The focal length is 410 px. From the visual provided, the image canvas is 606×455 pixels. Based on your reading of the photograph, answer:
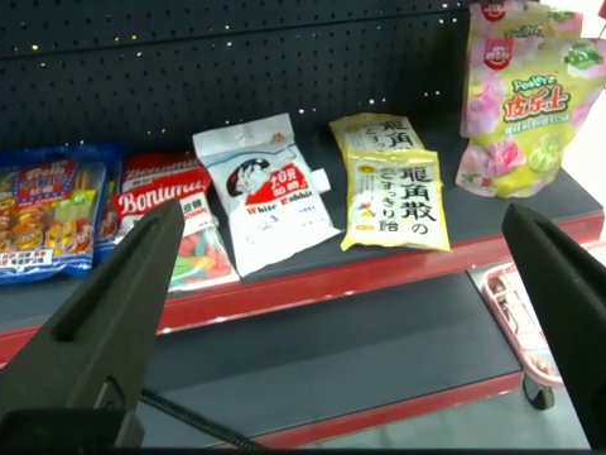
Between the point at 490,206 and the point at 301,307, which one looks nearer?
the point at 490,206

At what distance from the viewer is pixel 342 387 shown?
2.578ft

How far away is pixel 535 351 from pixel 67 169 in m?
0.884

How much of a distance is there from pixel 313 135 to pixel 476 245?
0.306m

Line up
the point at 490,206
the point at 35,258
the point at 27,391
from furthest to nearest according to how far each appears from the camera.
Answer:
1. the point at 490,206
2. the point at 35,258
3. the point at 27,391

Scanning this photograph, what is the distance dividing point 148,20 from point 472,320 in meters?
0.801

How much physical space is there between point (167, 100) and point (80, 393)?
597mm

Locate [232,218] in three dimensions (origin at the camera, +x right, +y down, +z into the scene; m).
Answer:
(-0.086, -0.011, 0.513)

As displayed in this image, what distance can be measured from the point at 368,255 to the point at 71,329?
0.435 meters

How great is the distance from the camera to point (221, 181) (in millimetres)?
533

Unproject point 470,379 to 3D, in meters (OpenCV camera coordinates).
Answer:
(0.326, 0.298, 0.791)

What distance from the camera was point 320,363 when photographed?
81.5 cm

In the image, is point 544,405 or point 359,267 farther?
point 544,405

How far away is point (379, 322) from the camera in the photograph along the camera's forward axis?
0.871 metres

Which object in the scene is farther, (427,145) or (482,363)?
(482,363)

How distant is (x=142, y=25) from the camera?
0.531 m

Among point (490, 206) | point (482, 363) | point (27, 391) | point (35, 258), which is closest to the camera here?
point (27, 391)

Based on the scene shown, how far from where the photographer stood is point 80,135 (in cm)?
61.2

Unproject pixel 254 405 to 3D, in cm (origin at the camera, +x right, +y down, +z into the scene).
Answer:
(-9.1, 33.2, 76.6)

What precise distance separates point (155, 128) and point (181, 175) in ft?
0.429

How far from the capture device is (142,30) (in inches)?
21.04

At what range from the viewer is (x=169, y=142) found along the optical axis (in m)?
0.650

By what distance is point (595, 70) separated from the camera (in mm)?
482
